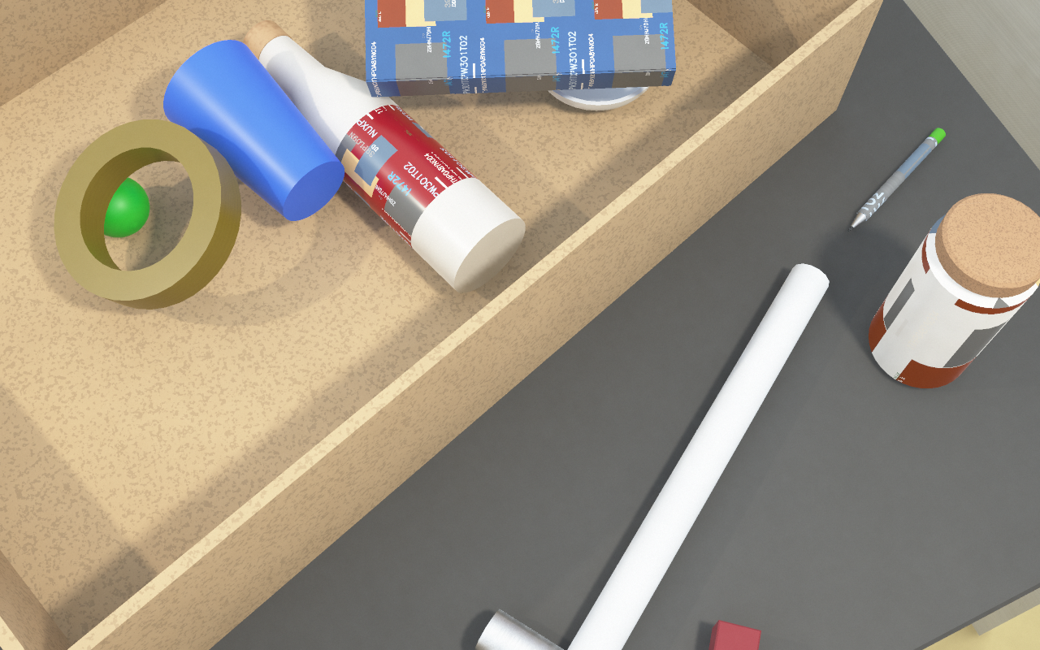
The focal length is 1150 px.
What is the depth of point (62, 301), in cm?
72.6
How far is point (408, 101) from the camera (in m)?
0.798
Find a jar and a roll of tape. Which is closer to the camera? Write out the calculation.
Jar: pixel (958, 290), depth ≈ 60.8 cm
Roll of tape: pixel (98, 191), depth ≈ 70.0 cm
Depths: 60.8 < 70.0
Answer: jar
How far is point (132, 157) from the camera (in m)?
0.697
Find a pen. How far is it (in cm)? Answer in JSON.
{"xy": [898, 177], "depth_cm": 76.9}
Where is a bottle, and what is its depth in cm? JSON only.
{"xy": [396, 166], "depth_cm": 70.5}
